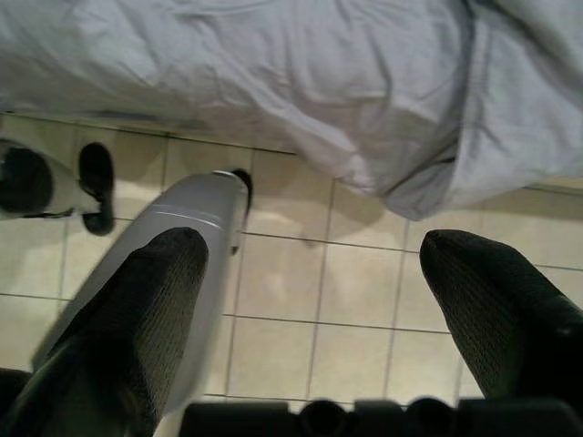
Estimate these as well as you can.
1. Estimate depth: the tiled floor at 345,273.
80.8 centimetres
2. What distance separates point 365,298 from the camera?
82.0 centimetres
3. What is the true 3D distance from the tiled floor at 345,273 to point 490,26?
56.5 centimetres
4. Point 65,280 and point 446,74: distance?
77.9 centimetres
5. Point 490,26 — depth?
33.6 centimetres
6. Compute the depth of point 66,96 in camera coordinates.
40.1 centimetres
